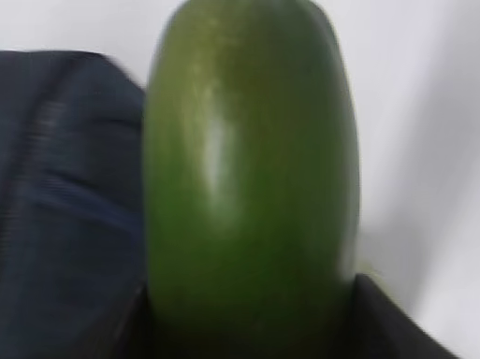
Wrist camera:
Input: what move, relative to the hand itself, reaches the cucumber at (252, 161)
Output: 0.0 inches right / 1.9 inches up / 1.0 inches back.
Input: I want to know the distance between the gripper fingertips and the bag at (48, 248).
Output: Approximately 8.2 inches.
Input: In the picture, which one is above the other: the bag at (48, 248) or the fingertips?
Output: The bag at (48, 248).
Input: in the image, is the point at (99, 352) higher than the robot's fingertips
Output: No.
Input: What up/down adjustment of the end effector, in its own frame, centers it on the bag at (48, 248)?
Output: 2.7 inches down.
